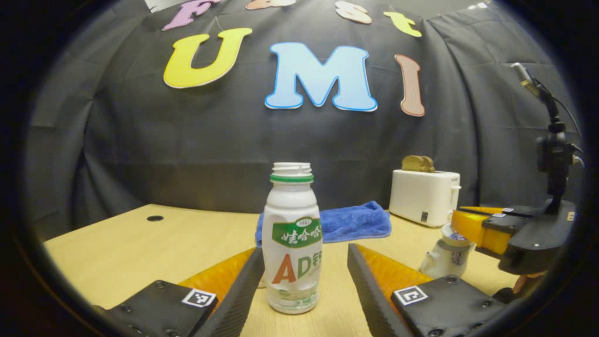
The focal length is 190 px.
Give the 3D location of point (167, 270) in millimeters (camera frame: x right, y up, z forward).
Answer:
(-221, -196, 208)

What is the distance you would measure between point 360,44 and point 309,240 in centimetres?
73.9

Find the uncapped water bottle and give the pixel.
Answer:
(292, 240)

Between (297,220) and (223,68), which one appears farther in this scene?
(223,68)

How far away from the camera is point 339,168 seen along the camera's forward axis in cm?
54.8

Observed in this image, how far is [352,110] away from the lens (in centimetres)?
53.2

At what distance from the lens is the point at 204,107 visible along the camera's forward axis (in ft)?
1.70

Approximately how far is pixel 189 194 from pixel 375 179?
62.0 cm

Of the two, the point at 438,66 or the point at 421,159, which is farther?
the point at 438,66

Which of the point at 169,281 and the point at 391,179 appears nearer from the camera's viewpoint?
the point at 169,281

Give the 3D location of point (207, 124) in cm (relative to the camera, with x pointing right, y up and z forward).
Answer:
(-28.9, 15.5, 52.2)

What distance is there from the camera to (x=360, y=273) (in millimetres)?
105

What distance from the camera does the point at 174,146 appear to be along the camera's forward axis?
1.718 feet

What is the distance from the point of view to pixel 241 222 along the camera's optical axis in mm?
492

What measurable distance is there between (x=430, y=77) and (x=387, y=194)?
0.59 metres

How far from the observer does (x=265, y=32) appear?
0.51m

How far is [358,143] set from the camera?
54.5 cm

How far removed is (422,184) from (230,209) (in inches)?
22.61
